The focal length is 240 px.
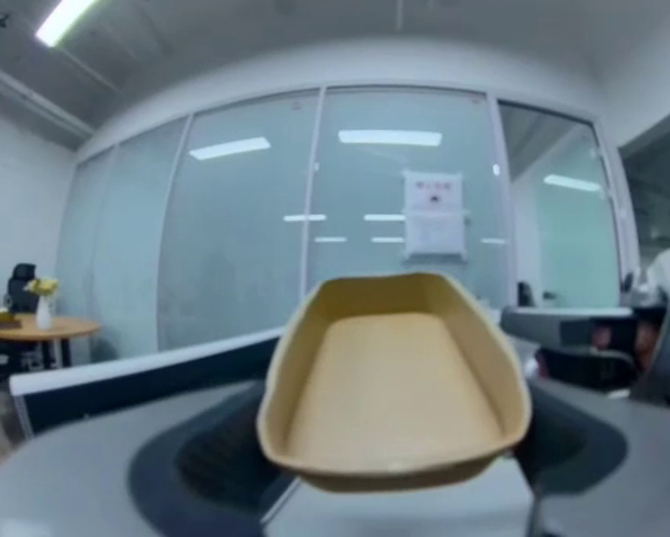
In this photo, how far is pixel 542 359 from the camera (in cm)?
15.3

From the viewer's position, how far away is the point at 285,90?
54.98 inches

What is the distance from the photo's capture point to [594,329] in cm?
9.8

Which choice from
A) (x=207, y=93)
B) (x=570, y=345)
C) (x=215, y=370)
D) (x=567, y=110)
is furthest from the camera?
(x=207, y=93)

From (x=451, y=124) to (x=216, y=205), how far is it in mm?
1492

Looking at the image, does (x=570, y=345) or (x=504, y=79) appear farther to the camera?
(x=504, y=79)

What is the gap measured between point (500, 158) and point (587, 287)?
98.4 centimetres

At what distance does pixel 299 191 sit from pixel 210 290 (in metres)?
0.765

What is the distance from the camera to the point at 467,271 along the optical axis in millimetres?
1059

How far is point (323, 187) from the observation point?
1.265m

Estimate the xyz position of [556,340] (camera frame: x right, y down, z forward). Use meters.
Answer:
(0.155, 0.054, 0.118)

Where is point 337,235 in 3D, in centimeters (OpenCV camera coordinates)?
(1.0, -16.9, 121.9)

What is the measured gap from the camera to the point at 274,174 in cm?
134.7

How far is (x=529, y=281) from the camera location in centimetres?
102.6

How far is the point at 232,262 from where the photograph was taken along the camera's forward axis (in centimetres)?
134.8

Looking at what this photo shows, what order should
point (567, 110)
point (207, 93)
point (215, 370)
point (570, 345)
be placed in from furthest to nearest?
1. point (207, 93)
2. point (567, 110)
3. point (215, 370)
4. point (570, 345)

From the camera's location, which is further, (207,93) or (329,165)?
(207,93)

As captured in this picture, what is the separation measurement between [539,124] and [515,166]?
46.4 cm

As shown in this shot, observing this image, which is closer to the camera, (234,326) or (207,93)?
(234,326)

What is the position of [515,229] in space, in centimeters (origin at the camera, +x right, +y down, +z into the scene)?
(94.2, -21.5, 100.5)

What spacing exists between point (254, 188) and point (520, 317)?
1458mm

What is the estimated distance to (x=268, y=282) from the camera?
1.284 m

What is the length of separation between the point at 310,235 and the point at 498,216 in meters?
1.014
